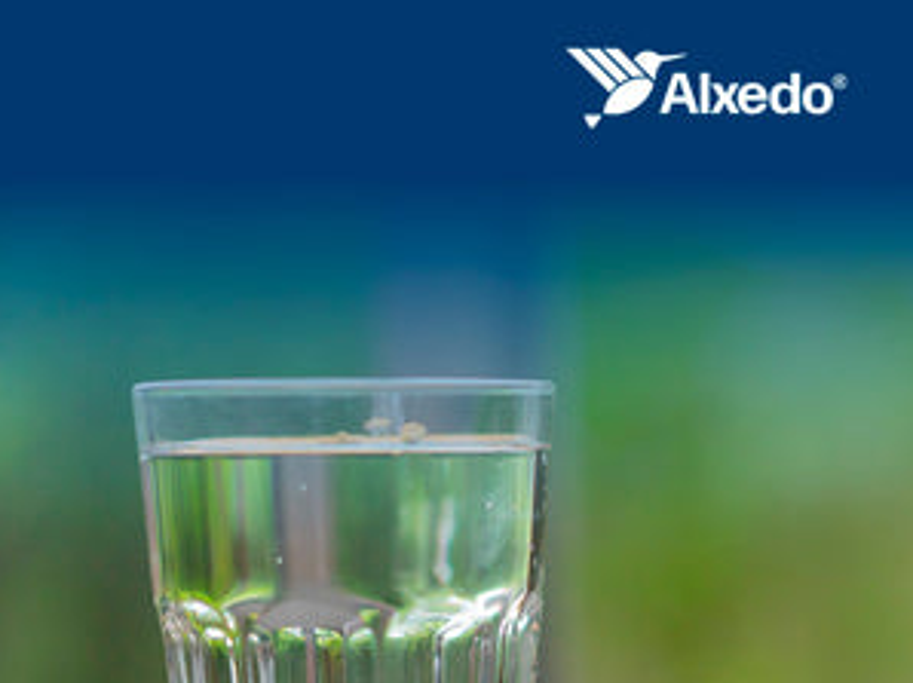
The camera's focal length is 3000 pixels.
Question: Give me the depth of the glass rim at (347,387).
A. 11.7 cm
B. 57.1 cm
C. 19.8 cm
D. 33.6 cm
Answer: B

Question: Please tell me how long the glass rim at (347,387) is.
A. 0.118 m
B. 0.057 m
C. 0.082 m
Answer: C

